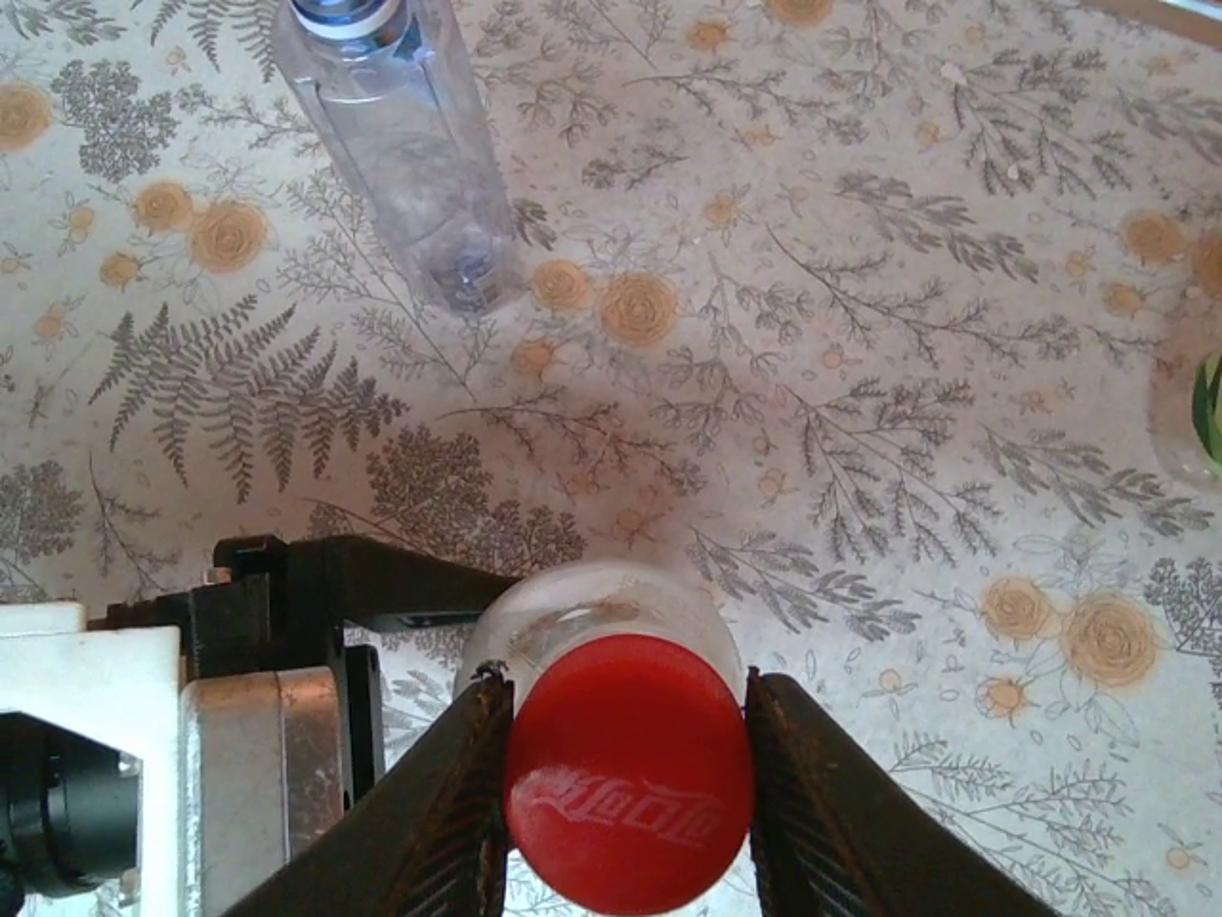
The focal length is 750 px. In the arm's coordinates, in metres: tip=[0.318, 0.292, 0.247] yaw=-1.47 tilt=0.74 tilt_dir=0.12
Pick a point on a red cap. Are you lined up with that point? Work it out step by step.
Red cap: pixel (631, 774)
Spot straight below the gripper: (629, 714)
Gap right in the image ~ 0.000 m
Gap up in the image ~ -0.006 m
Image right, in the arm's axes = (cos(yaw), sin(yaw)) = (cos(-1.47), sin(-1.47)) = (0.101, -0.995)
Image up, in the arm's axes = (-sin(yaw), cos(yaw)) = (0.995, 0.101)
Move = gap right * image right + gap up * image up = 0.000 * (0.101, -0.995) + (-0.006) * (0.995, 0.101) = (-0.006, -0.001) m
Target = tip + move = (0.318, 0.292) + (-0.006, -0.001) = (0.312, 0.291) m
Length of the move = sqrt((-0.006)**2 + (-0.001)**2) = 0.006 m
Lined up (within 0.02 m)? 0.006 < 0.02, so yes
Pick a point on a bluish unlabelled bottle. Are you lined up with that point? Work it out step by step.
Bluish unlabelled bottle: pixel (403, 134)
Spot straight below the gripper: (629, 714)
Gap right in the image ~ -0.071 m
Gap up in the image ~ 0.171 m
Image right, in the arm's axes = (cos(yaw), sin(yaw)) = (cos(-1.47), sin(-1.47)) = (0.101, -0.995)
Image up, in the arm's axes = (-sin(yaw), cos(yaw)) = (0.995, 0.101)
Move = gap right * image right + gap up * image up = -0.071 * (0.101, -0.995) + 0.171 * (0.995, 0.101) = (0.163, 0.088) m
Target = tip + move = (0.318, 0.292) + (0.163, 0.088) = (0.481, 0.380) m
Length of the move = sqrt(0.163**2 + 0.088**2) = 0.185 m
Lined up (within 0.02 m)? 0.185 >= 0.02, so no
